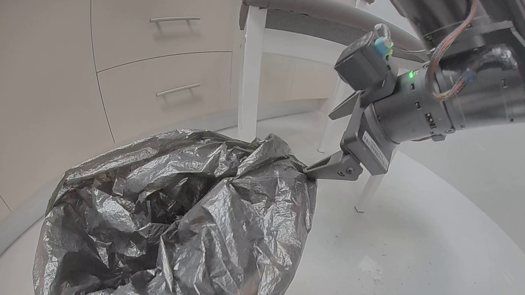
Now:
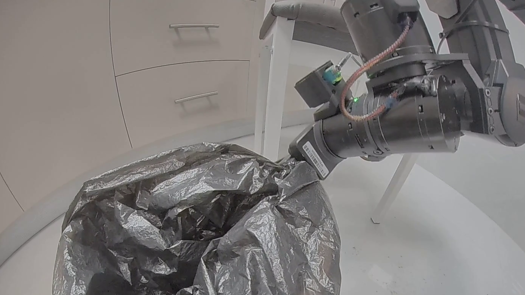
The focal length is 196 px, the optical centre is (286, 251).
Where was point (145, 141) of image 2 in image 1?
[128, 135]
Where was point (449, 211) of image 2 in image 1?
[435, 200]
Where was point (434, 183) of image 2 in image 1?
[421, 173]
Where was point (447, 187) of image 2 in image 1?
[435, 176]
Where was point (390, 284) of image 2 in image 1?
[373, 272]
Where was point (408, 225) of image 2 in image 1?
[393, 214]
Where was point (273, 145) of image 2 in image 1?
[250, 134]
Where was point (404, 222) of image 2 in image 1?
[389, 211]
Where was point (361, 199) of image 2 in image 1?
[345, 188]
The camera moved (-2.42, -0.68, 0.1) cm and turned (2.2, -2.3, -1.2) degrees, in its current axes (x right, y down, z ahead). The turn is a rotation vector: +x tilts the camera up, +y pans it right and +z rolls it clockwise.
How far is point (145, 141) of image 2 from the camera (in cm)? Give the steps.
Match in image 1: (128, 135)
Lens distortion: too large to triangulate
Depth: about 47.0 cm
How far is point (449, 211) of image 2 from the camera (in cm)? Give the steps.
Match in image 1: (435, 200)
Lens distortion: too large to triangulate
Depth: about 71.7 cm
